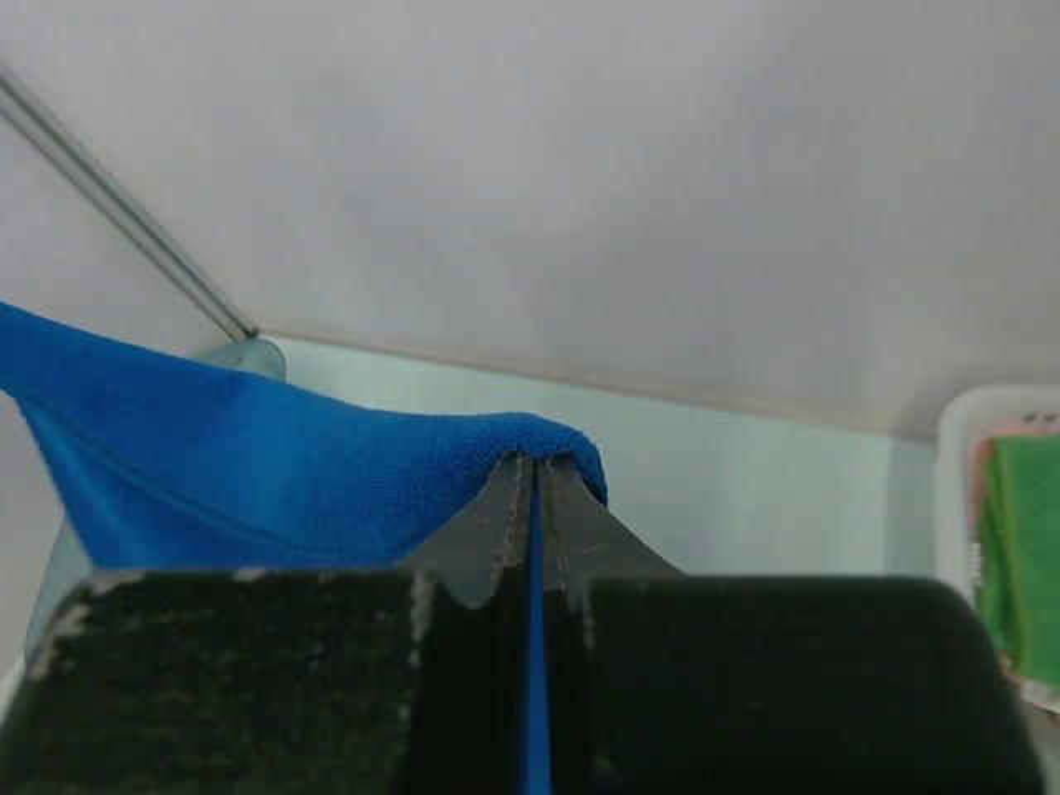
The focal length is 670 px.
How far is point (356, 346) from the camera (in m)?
0.79
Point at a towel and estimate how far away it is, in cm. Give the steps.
Pixel: (1021, 512)
Edge pixels: (1018, 438), (1018, 674)
Size in pixels = 674 - 438 = 236 px
Physical size ≈ 13.7 cm
Distance from the camera = focal length · physical size / size in pixels = 670 · 13.7 / 236 = 38.9 cm
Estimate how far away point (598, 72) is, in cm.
38.2
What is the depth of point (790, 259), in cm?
43.4
